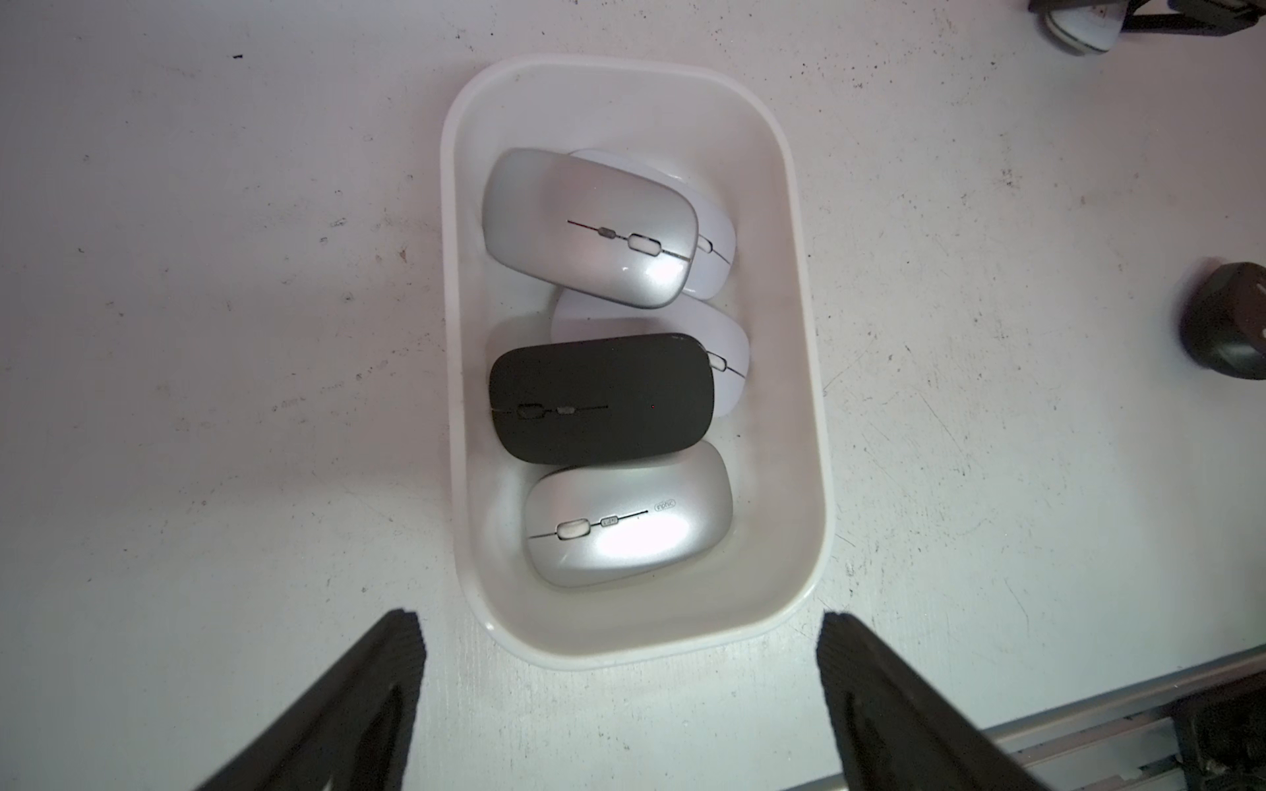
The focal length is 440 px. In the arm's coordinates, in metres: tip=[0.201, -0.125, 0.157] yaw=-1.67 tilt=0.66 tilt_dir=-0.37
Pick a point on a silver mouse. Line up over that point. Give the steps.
Silver mouse: pixel (627, 527)
Where the gripper would land: (583, 542)
Gap right in the picture ≈ 0.021 m
Gap up in the picture ≈ 0.006 m
Picture right, in the arm's axes = (cos(yaw), sin(yaw)) = (cos(-1.67), sin(-1.67)) = (-0.099, -0.995)
Picture up, in the arm's axes = (-sin(yaw), cos(yaw)) = (0.995, -0.099)
Move = gap right × picture right + gap up × picture up = 0.021 × (-0.099, -0.995) + 0.006 × (0.995, -0.099) = (0.004, -0.021) m
Goal = tip + move = (0.201, -0.125) + (0.004, -0.021) = (0.205, -0.146) m
Length of the move = √(0.004² + (-0.021)²) = 0.021 m
Lined up before moving (within 0.02 m)? 0.021 ≥ 0.02, so no
